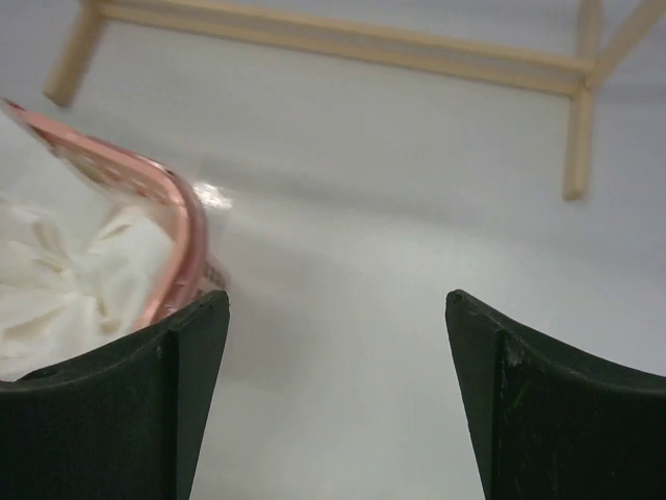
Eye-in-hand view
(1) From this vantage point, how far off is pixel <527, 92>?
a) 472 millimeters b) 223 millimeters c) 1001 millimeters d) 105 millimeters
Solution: a)
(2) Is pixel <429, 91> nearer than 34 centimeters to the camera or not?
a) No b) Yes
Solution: a)
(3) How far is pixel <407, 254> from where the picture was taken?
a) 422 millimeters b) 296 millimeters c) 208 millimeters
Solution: a)
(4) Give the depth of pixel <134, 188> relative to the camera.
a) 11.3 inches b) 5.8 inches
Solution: a)
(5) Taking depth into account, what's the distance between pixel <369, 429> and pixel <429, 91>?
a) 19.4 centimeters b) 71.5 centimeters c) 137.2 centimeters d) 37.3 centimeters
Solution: d)
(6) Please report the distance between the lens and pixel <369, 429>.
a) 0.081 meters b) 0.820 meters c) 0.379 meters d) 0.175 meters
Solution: c)
